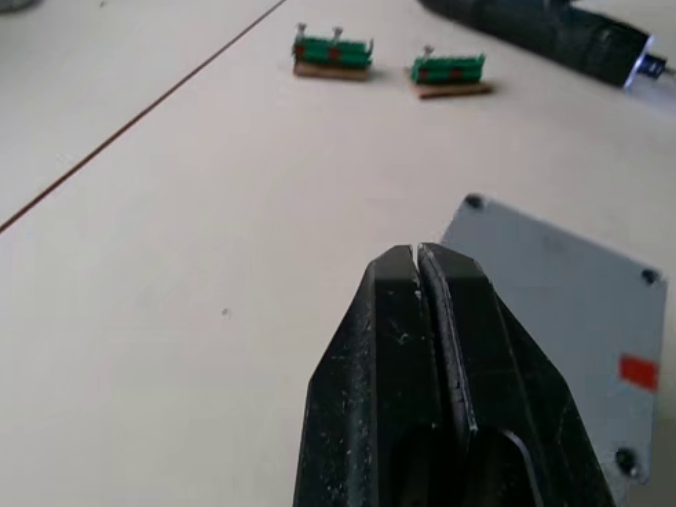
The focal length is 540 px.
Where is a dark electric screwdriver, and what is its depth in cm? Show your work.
Pixel: (592, 44)
Endpoints: (567, 66), (587, 12)
Size in the image = √((587 − 567)² + (66 − 12)²) = 58 px
Real size ≈ 3.7 cm
Distance = focal length × real size / size in the image = 540 × 3.7 / 58 = 34.4 cm
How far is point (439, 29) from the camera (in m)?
0.39
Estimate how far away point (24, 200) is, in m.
0.23
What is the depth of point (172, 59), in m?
0.32
